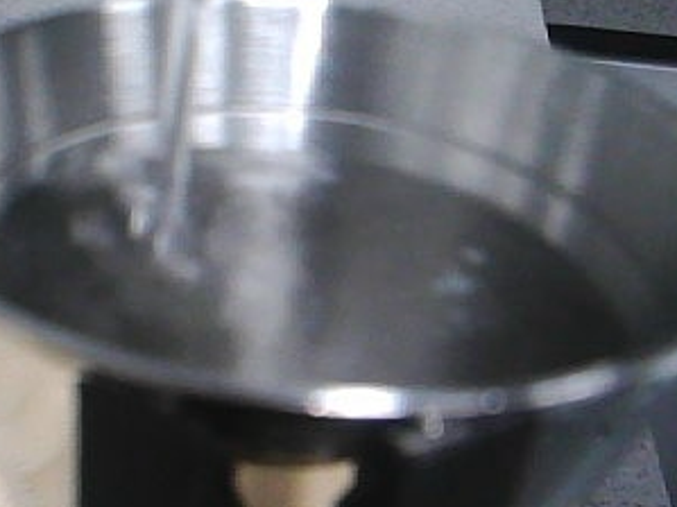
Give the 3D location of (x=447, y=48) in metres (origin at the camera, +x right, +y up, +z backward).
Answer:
(0.011, 0.021, -0.118)

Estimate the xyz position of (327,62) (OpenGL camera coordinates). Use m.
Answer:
(-0.001, 0.021, -0.122)

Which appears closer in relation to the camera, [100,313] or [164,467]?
[164,467]

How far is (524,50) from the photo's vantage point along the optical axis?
0.375 ft

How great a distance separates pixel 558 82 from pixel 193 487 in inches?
2.68

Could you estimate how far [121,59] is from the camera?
4.50 inches

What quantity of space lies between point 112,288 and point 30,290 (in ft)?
0.05

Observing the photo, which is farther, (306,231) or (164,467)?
(306,231)

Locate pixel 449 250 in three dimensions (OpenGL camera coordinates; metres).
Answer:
(0.012, 0.000, -0.121)

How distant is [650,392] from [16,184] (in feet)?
0.20

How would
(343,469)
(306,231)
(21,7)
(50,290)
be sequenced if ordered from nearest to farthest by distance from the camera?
(343,469), (50,290), (306,231), (21,7)

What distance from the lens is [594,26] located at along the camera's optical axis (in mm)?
771

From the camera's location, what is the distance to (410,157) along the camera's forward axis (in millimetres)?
124

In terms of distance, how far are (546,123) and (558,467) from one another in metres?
0.05

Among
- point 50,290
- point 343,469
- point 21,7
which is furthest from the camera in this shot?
point 21,7

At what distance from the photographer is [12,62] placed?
102 millimetres

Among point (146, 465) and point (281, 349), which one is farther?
point (281, 349)

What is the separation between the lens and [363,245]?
12.4cm

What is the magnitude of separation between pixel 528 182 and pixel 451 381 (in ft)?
0.07

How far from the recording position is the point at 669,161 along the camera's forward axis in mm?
106

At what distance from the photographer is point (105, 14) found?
0.11 m

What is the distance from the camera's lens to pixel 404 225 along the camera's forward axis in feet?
0.40
